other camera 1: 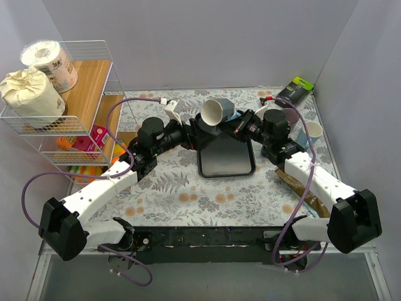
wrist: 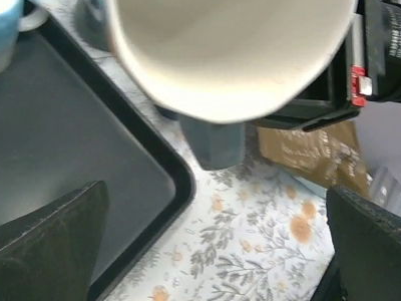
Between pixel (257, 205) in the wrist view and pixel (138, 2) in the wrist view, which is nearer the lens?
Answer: pixel (138, 2) in the wrist view
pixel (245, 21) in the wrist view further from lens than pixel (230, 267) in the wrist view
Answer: no
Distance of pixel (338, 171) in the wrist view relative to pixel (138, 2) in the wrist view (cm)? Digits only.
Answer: 51
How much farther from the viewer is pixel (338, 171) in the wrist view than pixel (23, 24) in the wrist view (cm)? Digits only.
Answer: 15
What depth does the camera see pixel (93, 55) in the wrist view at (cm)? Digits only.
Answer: 50
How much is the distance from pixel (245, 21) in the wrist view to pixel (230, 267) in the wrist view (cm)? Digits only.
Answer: 37
